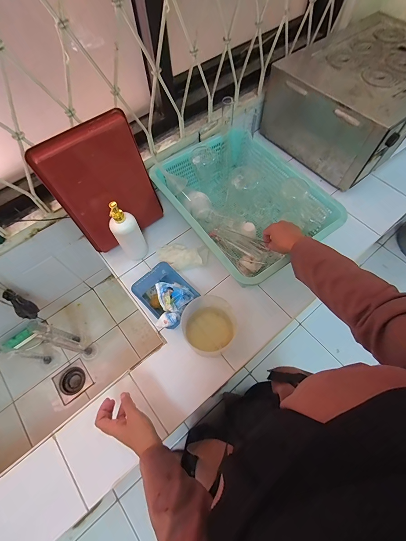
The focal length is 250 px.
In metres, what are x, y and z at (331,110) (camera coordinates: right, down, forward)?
(0.362, -0.451, 0.703)

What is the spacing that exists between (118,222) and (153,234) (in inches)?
7.38

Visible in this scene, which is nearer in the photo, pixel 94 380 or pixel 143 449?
pixel 143 449

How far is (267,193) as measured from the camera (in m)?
0.81

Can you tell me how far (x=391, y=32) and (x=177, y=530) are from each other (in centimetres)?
144.5

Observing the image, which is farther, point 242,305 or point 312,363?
point 312,363

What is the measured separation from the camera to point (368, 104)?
652 millimetres

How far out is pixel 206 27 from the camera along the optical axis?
0.60 m

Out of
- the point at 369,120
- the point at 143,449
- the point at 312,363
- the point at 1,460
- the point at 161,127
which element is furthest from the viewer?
the point at 312,363

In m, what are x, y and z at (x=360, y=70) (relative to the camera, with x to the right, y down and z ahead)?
(0.469, -0.595, 0.739)

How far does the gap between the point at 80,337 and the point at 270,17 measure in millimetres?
1171

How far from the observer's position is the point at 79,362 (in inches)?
34.86

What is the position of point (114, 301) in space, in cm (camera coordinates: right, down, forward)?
(-34.4, 12.3, 97.0)

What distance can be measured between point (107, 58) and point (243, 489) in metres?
0.74

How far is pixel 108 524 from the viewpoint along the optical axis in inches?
58.88

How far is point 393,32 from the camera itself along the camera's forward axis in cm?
85.2

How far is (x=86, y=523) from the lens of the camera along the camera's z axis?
112.0 cm

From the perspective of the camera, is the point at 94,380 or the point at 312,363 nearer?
the point at 94,380

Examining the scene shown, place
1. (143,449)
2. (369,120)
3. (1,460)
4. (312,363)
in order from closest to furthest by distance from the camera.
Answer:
(143,449) → (369,120) → (1,460) → (312,363)

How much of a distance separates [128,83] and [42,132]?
331 millimetres

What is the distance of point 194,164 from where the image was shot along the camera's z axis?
2.462 ft

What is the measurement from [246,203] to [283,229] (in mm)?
247

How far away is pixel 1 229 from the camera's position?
59.7 centimetres
